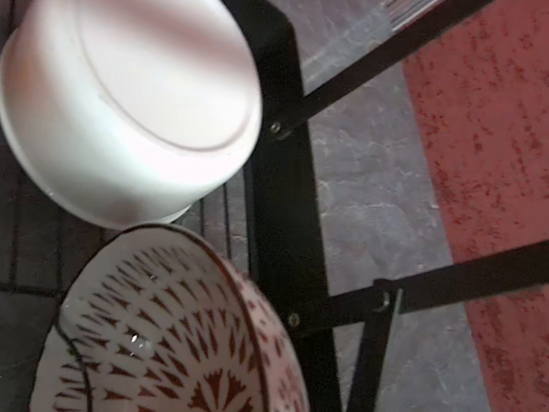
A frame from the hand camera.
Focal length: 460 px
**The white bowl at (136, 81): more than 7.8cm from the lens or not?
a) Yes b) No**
a

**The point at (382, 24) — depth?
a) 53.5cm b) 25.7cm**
a

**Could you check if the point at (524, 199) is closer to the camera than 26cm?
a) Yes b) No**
b

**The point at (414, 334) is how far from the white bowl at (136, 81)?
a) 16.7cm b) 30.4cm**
b

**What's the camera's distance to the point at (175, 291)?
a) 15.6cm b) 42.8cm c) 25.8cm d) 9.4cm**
a

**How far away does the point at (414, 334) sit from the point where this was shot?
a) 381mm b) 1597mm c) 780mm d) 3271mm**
a

